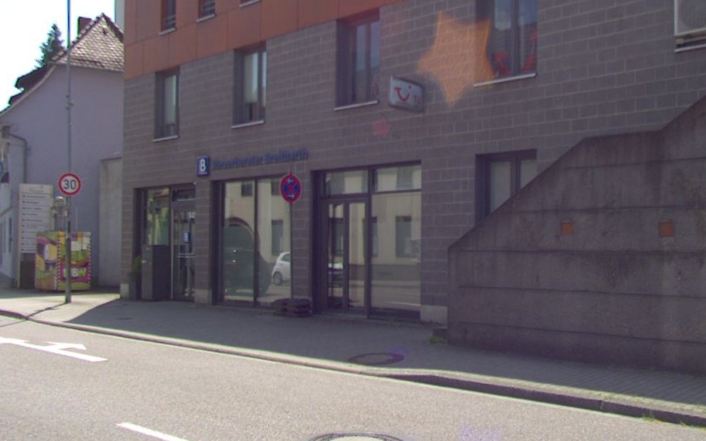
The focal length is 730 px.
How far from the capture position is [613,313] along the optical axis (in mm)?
8665

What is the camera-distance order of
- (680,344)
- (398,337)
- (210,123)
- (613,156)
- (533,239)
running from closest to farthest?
(680,344), (613,156), (533,239), (398,337), (210,123)

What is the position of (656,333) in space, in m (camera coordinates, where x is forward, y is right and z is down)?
(8.31, 3.51, 1.27)

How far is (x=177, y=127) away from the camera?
1959 centimetres

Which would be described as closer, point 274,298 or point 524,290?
point 524,290

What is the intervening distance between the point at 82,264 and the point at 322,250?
11736 mm

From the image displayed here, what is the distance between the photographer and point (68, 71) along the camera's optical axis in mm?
26858

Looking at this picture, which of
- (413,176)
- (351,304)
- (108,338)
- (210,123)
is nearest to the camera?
(108,338)

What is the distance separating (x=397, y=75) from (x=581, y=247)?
5.29 meters

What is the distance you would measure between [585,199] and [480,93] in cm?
406

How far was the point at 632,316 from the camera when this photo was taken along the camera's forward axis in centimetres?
848

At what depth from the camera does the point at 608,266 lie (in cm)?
872

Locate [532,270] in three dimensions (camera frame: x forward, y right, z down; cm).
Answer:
(948, 236, 64)

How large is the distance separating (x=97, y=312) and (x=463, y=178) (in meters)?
9.32

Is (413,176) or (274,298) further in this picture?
(274,298)

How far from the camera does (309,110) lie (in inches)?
613

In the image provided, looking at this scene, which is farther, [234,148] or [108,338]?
[234,148]

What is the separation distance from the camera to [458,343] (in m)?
10.3

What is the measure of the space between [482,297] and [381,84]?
221 inches

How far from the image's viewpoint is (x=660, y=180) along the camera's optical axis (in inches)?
328

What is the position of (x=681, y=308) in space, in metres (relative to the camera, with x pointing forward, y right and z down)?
(8.13, 3.72, 0.97)

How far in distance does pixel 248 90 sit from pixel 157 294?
5796 millimetres

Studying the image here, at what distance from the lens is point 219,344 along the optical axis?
11336 mm
